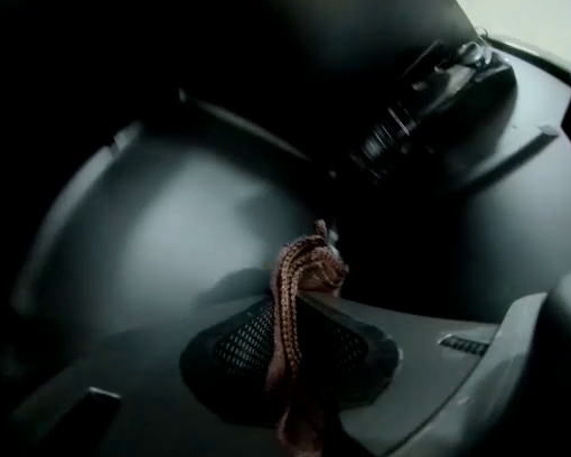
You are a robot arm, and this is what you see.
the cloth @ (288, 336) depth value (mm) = 107
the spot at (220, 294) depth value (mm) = 135
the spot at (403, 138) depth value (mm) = 130
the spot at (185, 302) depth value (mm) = 120
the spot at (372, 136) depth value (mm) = 152
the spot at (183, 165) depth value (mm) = 155
